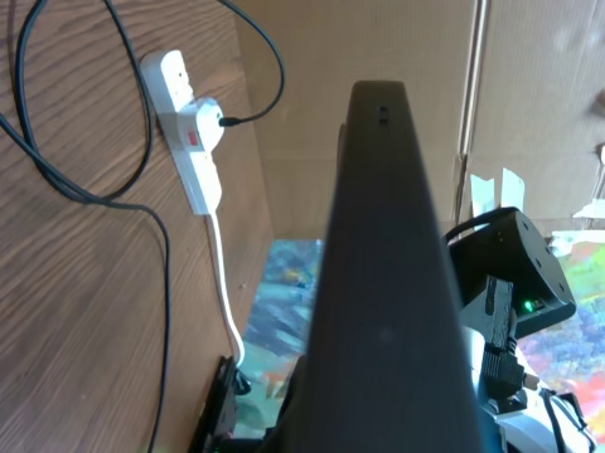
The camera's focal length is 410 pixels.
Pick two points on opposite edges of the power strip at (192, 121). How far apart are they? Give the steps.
Real span ~ 19.8 cm
Edge pixels: (166, 52), (220, 196)
Apparent span = sqrt((220 - 166)**2 + (196 - 52)**2) = 154 px
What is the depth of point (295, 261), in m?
1.06
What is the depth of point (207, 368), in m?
0.58
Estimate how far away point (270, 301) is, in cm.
114.0
